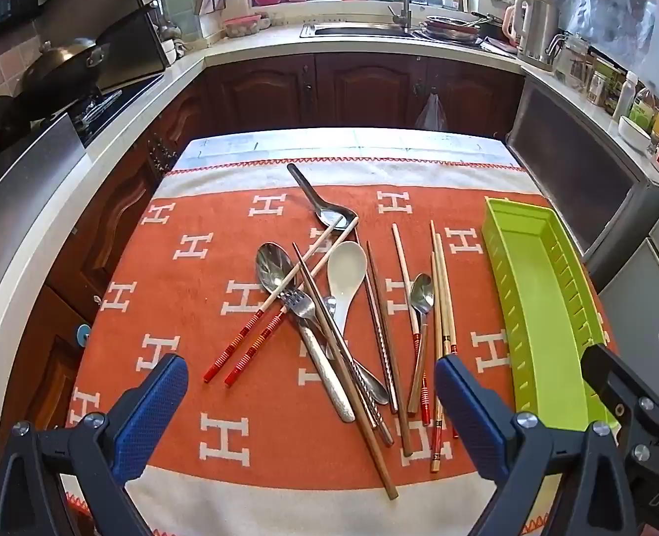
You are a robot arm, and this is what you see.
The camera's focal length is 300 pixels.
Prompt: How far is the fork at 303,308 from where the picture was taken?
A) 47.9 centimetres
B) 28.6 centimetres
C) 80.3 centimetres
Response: B

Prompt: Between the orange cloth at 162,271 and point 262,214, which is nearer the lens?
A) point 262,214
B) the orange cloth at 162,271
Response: B

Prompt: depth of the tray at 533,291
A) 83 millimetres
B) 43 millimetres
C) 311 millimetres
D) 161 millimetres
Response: C

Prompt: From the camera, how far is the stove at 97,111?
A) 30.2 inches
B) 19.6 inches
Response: B

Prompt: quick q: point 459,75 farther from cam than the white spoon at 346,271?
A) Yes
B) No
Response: A

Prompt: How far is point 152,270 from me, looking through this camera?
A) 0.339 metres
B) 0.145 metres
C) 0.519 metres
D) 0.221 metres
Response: A

